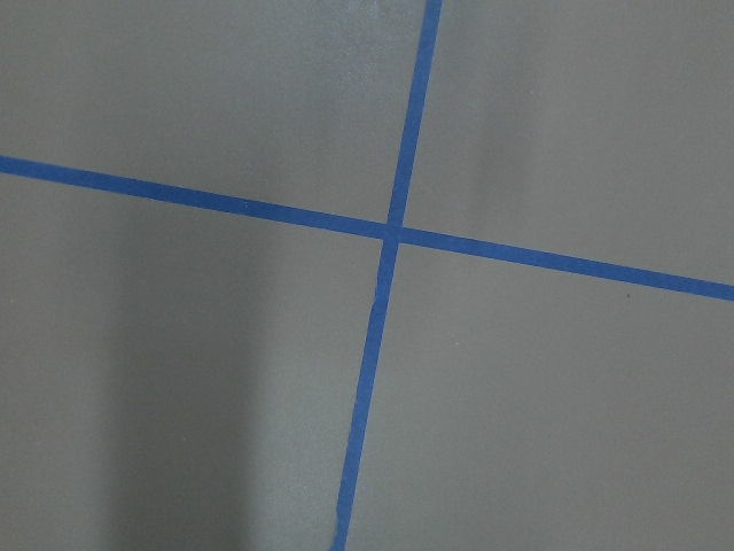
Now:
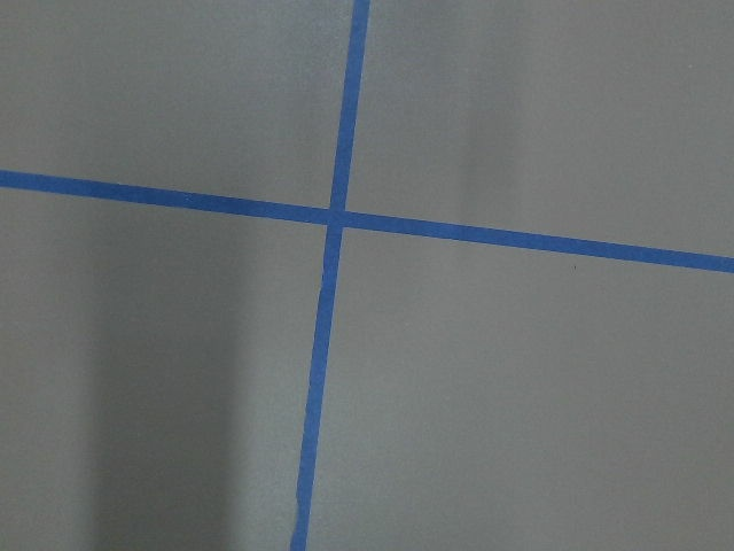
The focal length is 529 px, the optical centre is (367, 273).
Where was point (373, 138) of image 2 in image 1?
[434, 155]
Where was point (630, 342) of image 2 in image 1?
[678, 373]
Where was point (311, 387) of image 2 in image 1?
[357, 401]
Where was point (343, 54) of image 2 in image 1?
[409, 69]
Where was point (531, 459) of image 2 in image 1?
[572, 486]
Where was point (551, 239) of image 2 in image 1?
[605, 265]
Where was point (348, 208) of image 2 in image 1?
[405, 224]
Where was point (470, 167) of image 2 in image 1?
[529, 188]
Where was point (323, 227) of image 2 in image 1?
[379, 242]
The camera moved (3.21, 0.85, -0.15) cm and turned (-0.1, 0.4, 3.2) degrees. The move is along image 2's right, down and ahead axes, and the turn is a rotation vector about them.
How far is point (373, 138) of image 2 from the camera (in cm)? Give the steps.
Same point in image 1: (434, 155)
Lens distortion: small
Corrected for the turn = (434, 155) rotated by (0.1, -0.4, -3.2) degrees = (424, 151)
Parallax in x = 424 − 373 = 51 px
Pixels from centre = 424 − 367 = 57 px
Depth = (focal length × move right − pixels from centre × move ahead) ÷ parallax = (529 × 3.21 − 57 × (-0.15)) ÷ 51 = (1698.09 − (-8.55)) ÷ 51 = 1706.64 ÷ 51 = 33.5 cm
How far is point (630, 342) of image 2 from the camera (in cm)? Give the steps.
Same point in image 1: (678, 373)
Lens distortion: small
Corrected for the turn = (678, 373) rotated by (0.1, -0.4, -3.2) degrees = (678, 354)
Parallax in x = 678 − 630 = 48 px
Pixels from centre = 678 − 367 = 311 px
Depth = (focal length × move right − pixels from centre × move ahead) ÷ parallax = (529 × 3.21 − 311 × (-0.15)) ÷ 48 = (1698.09 − (-46.65)) ÷ 48 = 1744.74 ÷ 48 = 36.3 cm
